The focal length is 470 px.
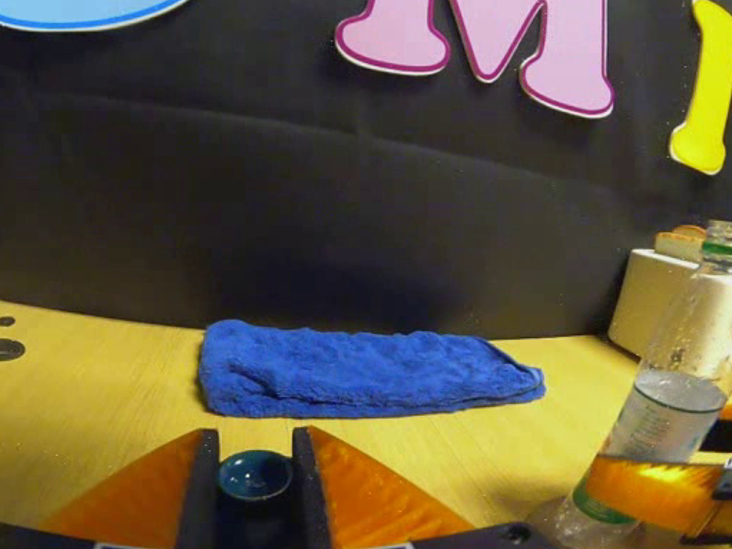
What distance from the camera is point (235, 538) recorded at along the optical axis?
103 millimetres

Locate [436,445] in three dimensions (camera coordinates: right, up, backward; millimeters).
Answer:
(65, -159, -351)

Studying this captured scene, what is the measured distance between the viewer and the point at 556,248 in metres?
0.54

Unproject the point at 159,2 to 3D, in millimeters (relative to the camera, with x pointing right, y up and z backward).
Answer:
(-163, 264, -290)

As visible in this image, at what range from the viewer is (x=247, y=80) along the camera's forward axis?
14.19 inches

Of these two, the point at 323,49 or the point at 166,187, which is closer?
the point at 323,49

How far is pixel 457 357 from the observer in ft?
1.63

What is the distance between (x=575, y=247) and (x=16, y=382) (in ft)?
2.08

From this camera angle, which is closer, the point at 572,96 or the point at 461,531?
the point at 461,531

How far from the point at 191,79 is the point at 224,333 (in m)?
0.29

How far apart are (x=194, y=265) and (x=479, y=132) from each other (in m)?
0.34

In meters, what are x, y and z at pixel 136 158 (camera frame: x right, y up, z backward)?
(-0.212, 0.122, -0.371)

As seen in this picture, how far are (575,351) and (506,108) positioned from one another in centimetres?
37.4

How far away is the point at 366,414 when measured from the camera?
383 millimetres

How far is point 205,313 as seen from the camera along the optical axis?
1.618ft

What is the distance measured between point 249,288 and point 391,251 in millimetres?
160

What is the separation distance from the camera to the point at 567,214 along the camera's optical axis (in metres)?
0.52

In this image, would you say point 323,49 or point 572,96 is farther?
point 572,96

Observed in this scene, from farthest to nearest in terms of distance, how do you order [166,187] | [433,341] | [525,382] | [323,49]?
[433,341]
[525,382]
[166,187]
[323,49]

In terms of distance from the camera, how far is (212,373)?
0.37 m

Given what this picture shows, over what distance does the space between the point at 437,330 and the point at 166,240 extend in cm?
34.1

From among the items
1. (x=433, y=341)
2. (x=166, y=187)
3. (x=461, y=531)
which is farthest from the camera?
(x=433, y=341)

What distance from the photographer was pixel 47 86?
0.30 metres
